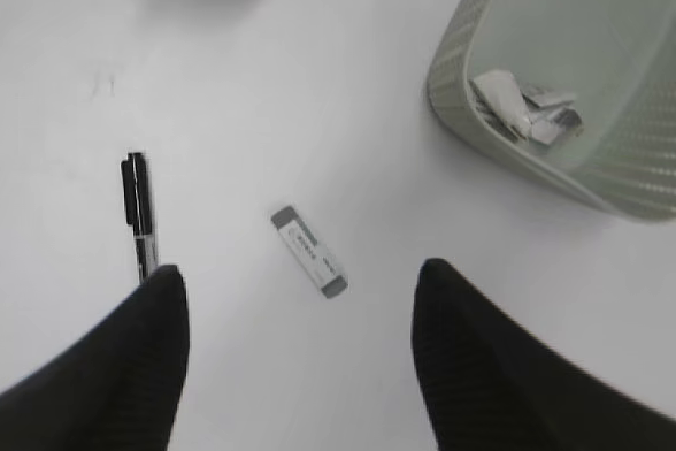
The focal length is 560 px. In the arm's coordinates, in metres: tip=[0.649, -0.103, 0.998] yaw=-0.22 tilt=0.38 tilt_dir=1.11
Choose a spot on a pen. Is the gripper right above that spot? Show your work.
Pen: at (138, 207)
Spot straight below the gripper: (263, 209)
Offset right in the image ~ -0.070 m
Offset up in the image ~ 0.003 m
Image right, in the arm's axes = (cos(yaw), sin(yaw)) = (cos(-0.22), sin(-0.22)) = (0.976, -0.218)
Image up, in the arm's axes = (-sin(yaw), cos(yaw)) = (0.218, 0.976)
Move = offset right * image right + offset up * image up = -0.070 * (0.976, -0.218) + 0.003 * (0.218, 0.976) = (-0.068, 0.018) m
Goal = tip + move = (0.649, -0.103) + (-0.068, 0.018) = (0.581, -0.085) m
Distance to move = sqrt((-0.068)**2 + 0.018**2) = 0.070 m
Lined up (within 0.02 m)? 0.070 >= 0.02, so no
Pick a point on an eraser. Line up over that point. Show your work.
Eraser: at (312, 253)
Spot straight below the gripper: (263, 209)
Offset right in the image ~ 0.028 m
Offset up in the image ~ -0.025 m
Image right, in the arm's axes = (cos(yaw), sin(yaw)) = (cos(-0.22), sin(-0.22)) = (0.976, -0.218)
Image up, in the arm's axes = (-sin(yaw), cos(yaw)) = (0.218, 0.976)
Move = offset right * image right + offset up * image up = 0.028 * (0.976, -0.218) + (-0.025) * (0.218, 0.976) = (0.022, -0.031) m
Goal = tip + move = (0.649, -0.103) + (0.022, -0.031) = (0.671, -0.134) m
Distance to move = sqrt(0.022**2 + (-0.031)**2) = 0.038 m
Lined up to begin with (within 0.02 m)? 0.038 >= 0.02, so no
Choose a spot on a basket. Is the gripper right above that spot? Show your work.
Basket: at (565, 12)
Spot straight below the gripper: (263, 209)
Offset right in the image ~ 0.182 m
Offset up in the image ~ 0.119 m
Image right, in the arm's axes = (cos(yaw), sin(yaw)) = (cos(-0.22), sin(-0.22)) = (0.976, -0.218)
Image up, in the arm's axes = (-sin(yaw), cos(yaw)) = (0.218, 0.976)
Move = offset right * image right + offset up * image up = 0.182 * (0.976, -0.218) + 0.119 * (0.218, 0.976) = (0.204, 0.076) m
Goal = tip + move = (0.649, -0.103) + (0.204, 0.076) = (0.853, -0.027) m
Distance to move = sqrt(0.204**2 + 0.076**2) = 0.218 m
Lined up (within 0.02 m)? 0.218 >= 0.02, so no
